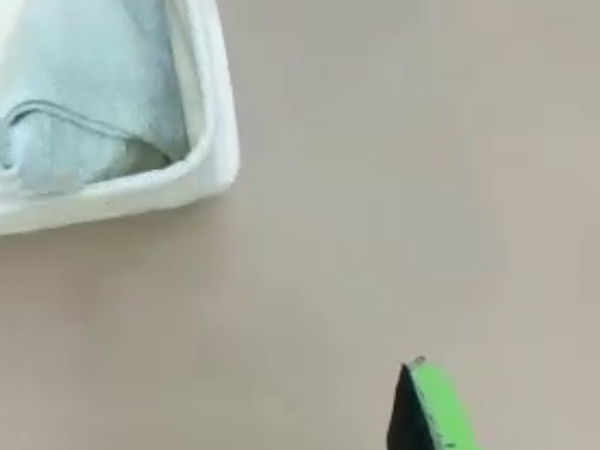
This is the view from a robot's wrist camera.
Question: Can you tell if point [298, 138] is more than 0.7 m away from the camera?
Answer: No

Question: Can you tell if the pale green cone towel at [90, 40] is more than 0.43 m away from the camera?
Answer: No

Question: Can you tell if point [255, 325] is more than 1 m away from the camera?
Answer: No

